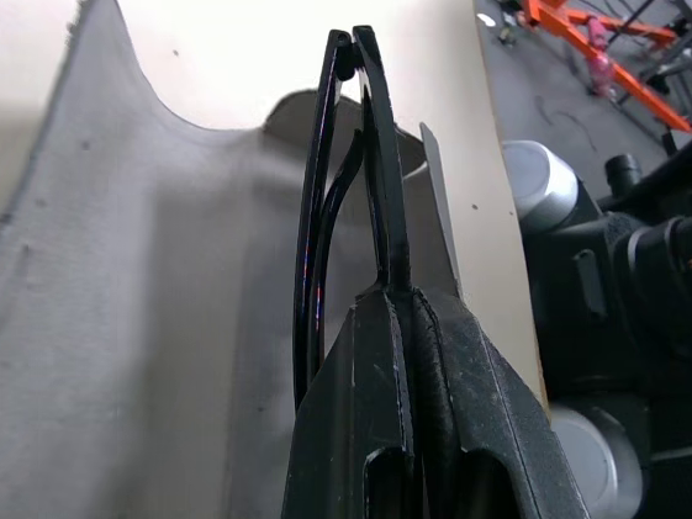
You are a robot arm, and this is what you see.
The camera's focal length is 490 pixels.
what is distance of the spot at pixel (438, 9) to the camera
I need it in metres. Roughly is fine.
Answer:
0.27
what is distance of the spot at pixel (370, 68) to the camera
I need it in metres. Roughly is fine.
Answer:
0.11
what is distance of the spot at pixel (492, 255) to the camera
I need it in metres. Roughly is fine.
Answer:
0.20
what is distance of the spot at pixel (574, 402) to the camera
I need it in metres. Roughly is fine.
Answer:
0.35
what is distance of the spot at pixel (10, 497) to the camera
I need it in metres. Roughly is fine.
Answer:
0.10
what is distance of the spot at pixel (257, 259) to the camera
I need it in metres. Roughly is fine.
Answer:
0.15
